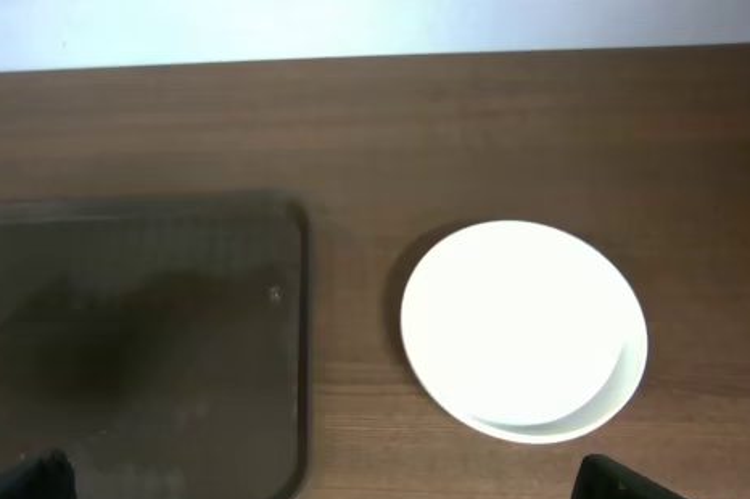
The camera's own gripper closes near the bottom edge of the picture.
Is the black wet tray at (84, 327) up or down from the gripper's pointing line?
down
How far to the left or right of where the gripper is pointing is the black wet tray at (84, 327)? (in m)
0.213 m left
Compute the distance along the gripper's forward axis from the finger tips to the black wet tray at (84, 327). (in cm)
around 33.4 cm
